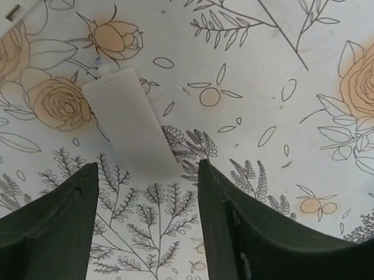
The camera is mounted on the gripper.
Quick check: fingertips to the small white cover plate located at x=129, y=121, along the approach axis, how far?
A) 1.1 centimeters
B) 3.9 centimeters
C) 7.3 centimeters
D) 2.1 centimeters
D)
